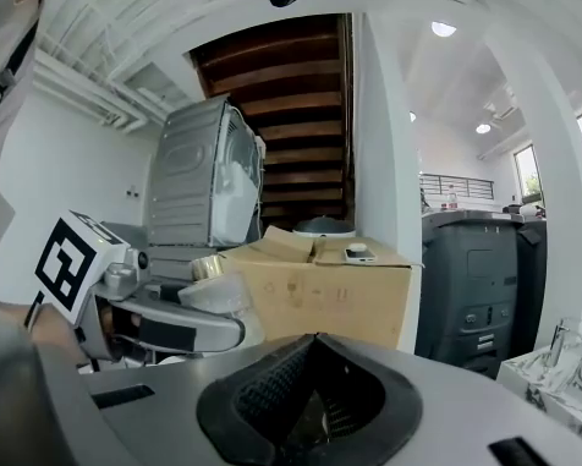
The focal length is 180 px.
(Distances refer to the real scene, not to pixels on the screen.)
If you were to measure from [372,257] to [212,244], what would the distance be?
71.2 cm

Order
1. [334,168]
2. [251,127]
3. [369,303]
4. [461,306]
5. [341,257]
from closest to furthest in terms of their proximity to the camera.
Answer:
[369,303] < [341,257] < [461,306] < [251,127] < [334,168]

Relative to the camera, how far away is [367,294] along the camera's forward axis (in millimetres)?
393

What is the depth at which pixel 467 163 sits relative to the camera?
4192mm

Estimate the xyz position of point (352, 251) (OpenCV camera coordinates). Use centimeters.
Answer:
(19.3, 5.7, 55.4)

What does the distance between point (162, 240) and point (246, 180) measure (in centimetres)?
58.1

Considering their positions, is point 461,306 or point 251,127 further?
point 251,127

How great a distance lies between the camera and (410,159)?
0.599 meters

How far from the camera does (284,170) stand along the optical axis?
7.153 feet

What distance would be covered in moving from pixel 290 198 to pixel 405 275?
6.955 feet

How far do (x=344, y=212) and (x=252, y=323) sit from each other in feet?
8.190

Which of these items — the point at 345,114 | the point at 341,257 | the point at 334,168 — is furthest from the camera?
the point at 334,168

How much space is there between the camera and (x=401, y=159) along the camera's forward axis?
0.608 m

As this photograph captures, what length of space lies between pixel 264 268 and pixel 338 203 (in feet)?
6.988

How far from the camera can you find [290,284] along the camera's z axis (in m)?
0.437

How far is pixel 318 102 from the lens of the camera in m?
1.440

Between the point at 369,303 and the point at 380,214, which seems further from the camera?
the point at 380,214

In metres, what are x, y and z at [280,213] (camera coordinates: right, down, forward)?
(-0.152, -0.284, 2.674)

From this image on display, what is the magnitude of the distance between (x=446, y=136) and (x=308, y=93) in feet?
18.453

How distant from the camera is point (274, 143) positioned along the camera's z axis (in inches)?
72.99

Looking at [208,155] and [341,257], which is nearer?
[341,257]

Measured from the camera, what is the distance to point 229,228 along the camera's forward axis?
0.916 m

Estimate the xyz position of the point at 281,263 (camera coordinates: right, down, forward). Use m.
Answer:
(-0.023, 0.075, 0.447)
